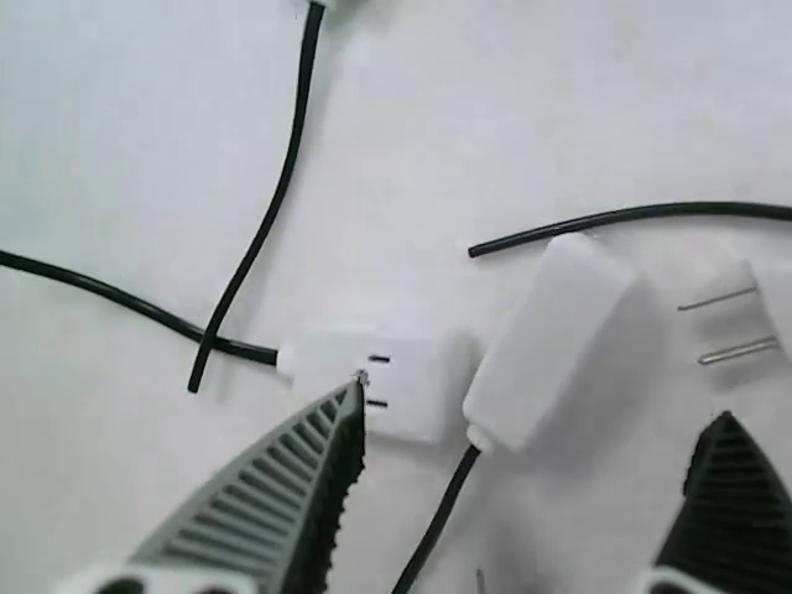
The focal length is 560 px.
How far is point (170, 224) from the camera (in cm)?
16.1
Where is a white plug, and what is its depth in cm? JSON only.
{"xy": [537, 355], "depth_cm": 12.9}
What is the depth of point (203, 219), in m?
0.16
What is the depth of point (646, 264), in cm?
12.0
